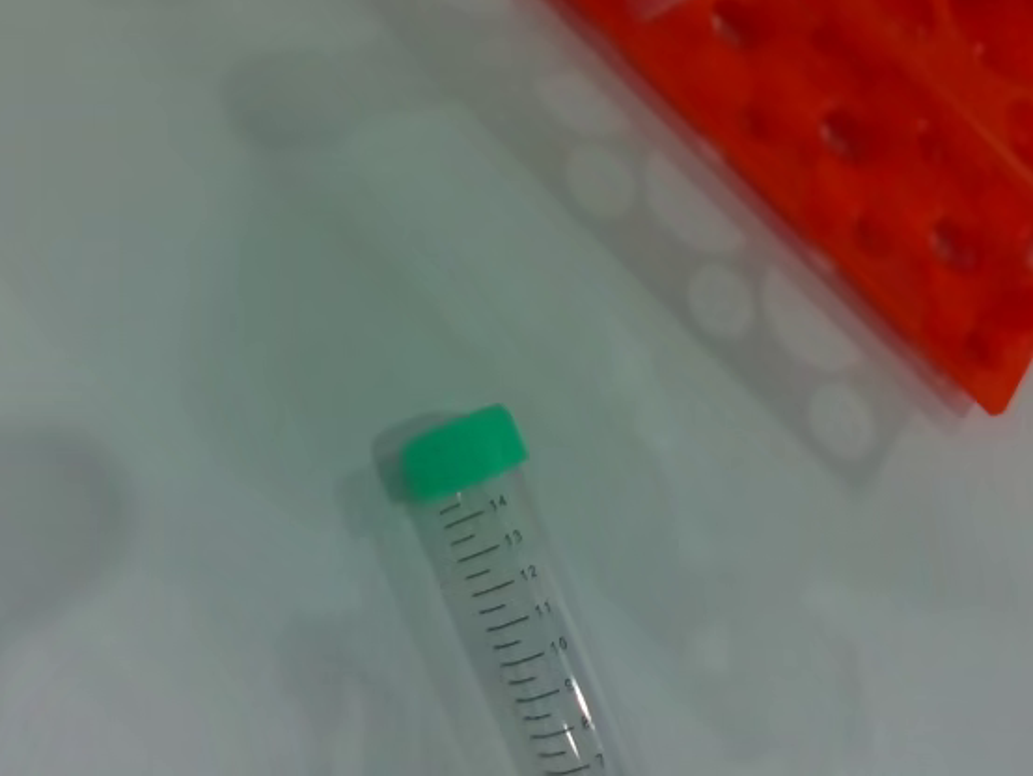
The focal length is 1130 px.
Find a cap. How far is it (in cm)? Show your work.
Pixel: (474, 448)
Endpoints: (404, 477), (517, 430)
Size in pixels = √((517 − 404)² + (477 − 430)²) = 122 px
True size ≈ 2.2 cm
Distance from the camera = focal length × true size ÷ size in pixels = 1130 × 2.2 ÷ 122 = 20.4 cm
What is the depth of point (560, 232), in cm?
23.3
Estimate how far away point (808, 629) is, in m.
0.224
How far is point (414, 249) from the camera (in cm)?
21.8
